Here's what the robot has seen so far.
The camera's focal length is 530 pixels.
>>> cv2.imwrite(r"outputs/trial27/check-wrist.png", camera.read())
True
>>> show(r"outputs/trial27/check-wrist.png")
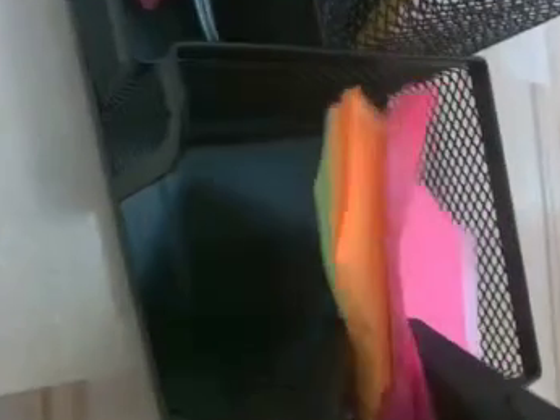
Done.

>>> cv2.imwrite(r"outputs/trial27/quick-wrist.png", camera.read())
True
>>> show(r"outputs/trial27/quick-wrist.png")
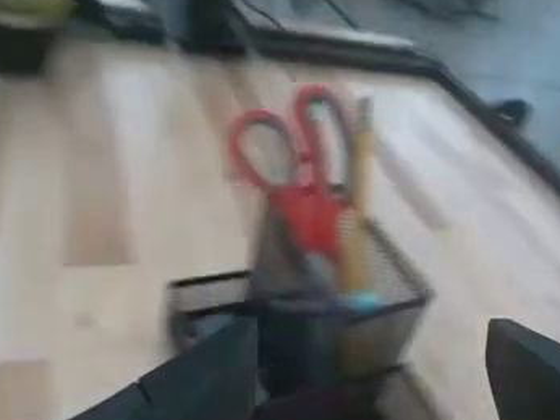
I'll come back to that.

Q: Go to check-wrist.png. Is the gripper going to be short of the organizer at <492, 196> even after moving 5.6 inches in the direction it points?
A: nope
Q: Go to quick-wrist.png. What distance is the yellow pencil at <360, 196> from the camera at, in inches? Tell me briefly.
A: The depth of the yellow pencil at <360, 196> is 12 inches.
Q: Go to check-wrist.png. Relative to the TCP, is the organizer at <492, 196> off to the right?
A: yep
